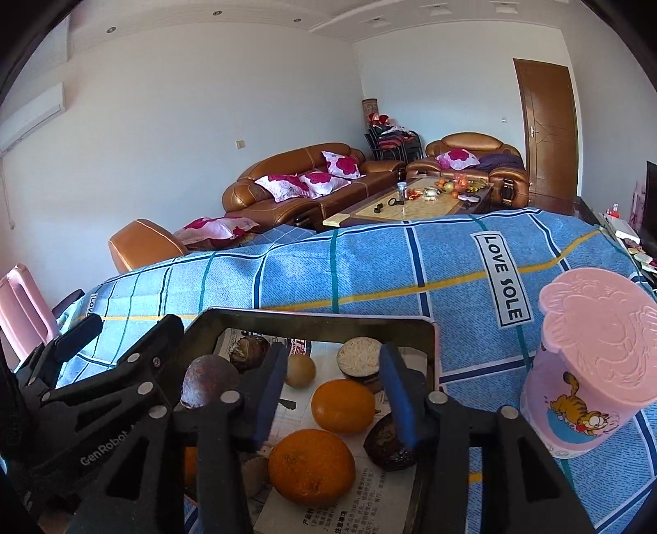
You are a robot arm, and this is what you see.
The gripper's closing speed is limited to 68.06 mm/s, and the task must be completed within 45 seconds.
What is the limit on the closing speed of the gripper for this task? The gripper's closing speed is limited to 68.06 mm/s.
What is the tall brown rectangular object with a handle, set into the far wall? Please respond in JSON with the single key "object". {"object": "door"}
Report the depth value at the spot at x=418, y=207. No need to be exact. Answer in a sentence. The spot at x=418, y=207 sits about 139 cm away.
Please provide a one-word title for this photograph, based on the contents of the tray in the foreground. Produce
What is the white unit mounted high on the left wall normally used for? Cooling the room
